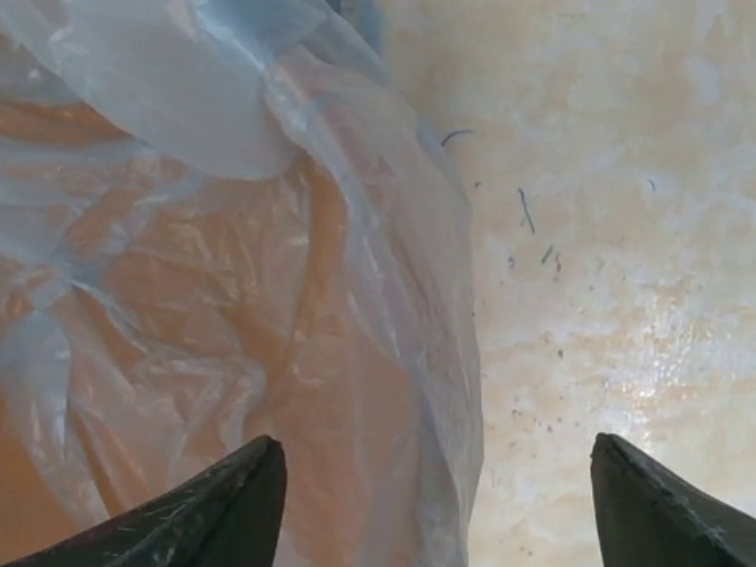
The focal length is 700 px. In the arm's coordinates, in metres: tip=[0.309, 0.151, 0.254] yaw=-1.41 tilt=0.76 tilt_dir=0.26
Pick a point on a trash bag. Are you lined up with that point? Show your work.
Trash bag: at (122, 211)
Where the gripper would land if lowered vertically: (481, 340)
Offset right in the image: about -0.154 m
Offset up in the image: about 0.062 m
Image right, in the arm's axes = (cos(yaw), sin(yaw)) = (cos(-1.41), sin(-1.41)) = (0.160, -0.987)
Image up, in the arm's axes = (-sin(yaw), cos(yaw)) = (0.987, 0.160)
Move = offset right * image right + offset up * image up = -0.154 * (0.160, -0.987) + 0.062 * (0.987, 0.160) = (0.037, 0.162) m
Goal = tip + move = (0.309, 0.151) + (0.037, 0.162) = (0.346, 0.313) m
Distance to move = sqrt(0.037^2 + 0.162^2) = 0.166 m
Lined up (within 0.02 m)? 0.166 >= 0.02, so no
